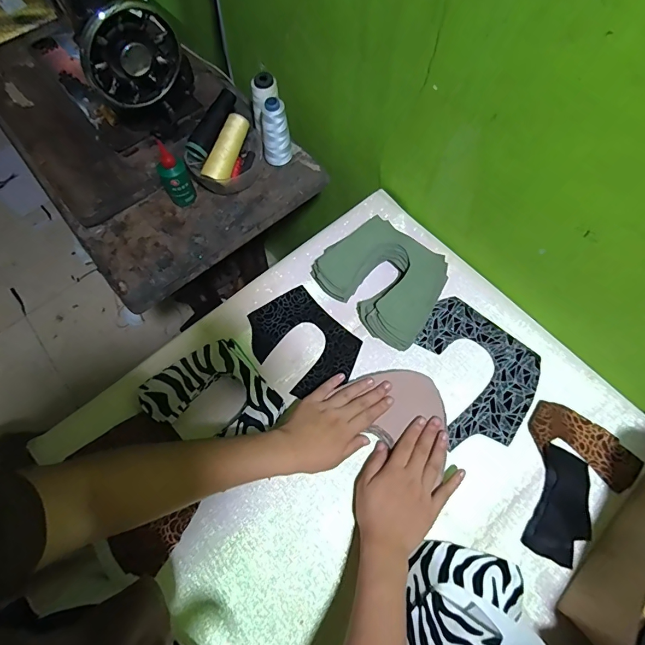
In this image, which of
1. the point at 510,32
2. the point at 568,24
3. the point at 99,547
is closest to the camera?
the point at 568,24

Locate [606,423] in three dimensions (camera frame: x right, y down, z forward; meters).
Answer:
(0.347, 0.122, 0.520)

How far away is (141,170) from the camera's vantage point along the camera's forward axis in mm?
637

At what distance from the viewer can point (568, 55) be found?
332 mm

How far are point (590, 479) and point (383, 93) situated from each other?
0.540 meters

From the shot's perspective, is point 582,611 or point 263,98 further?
point 263,98

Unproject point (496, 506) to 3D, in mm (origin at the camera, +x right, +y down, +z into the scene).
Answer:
(200, 211, 491)

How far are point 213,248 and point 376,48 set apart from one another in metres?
0.353

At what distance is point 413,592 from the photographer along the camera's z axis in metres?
0.455

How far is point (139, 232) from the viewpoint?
0.623 m

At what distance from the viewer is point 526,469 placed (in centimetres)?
50.3

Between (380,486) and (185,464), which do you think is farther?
(380,486)

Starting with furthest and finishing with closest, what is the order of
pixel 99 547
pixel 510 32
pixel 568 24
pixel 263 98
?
pixel 263 98 > pixel 99 547 > pixel 510 32 > pixel 568 24

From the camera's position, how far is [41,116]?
670 millimetres

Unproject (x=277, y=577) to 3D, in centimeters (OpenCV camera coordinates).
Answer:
(-5.1, 28.4, 46.9)

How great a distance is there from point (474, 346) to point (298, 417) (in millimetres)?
262

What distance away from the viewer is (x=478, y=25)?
369 millimetres

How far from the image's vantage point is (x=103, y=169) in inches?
24.53

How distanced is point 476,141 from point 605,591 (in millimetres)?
470

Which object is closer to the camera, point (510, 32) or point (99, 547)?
point (510, 32)

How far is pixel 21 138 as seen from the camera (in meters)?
0.673

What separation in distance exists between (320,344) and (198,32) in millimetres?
731

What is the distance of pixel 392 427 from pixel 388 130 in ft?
1.332
